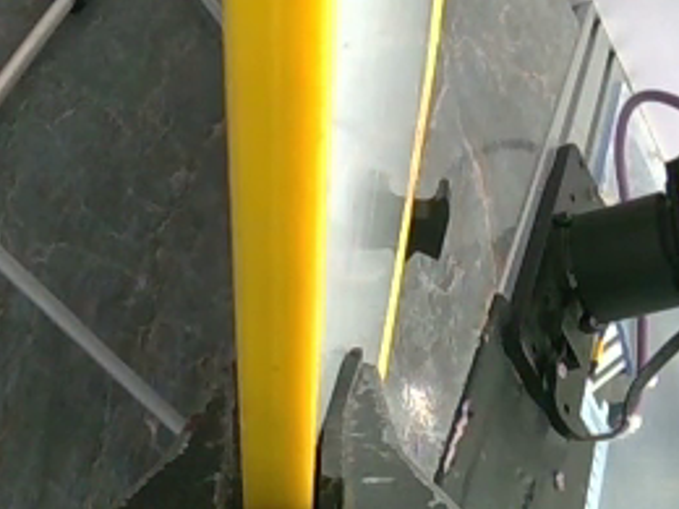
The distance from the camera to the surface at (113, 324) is 28.1 cm.
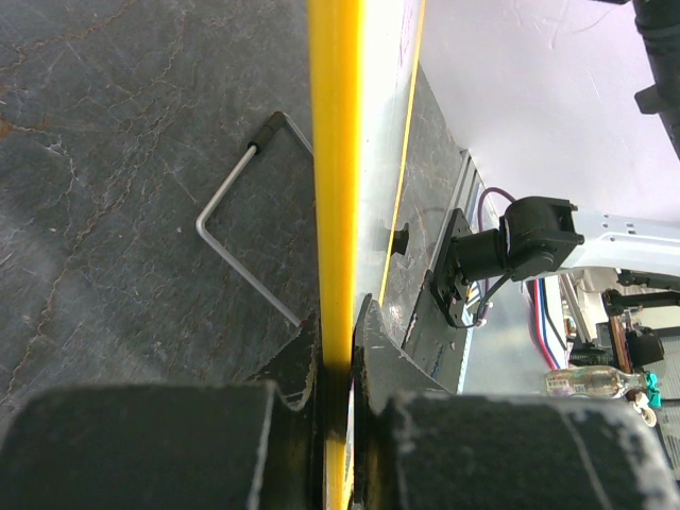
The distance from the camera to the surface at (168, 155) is 23.9 cm.
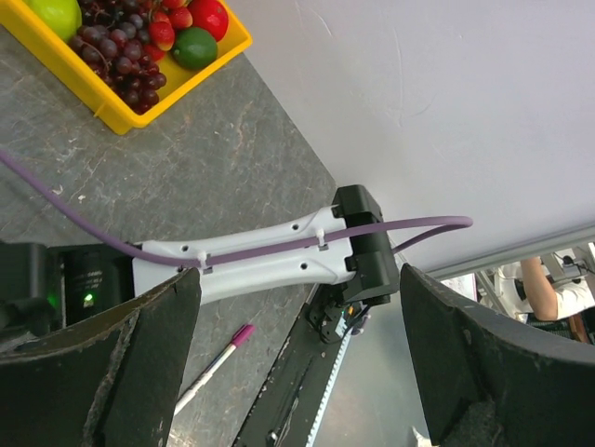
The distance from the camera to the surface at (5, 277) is 21.0 cm.
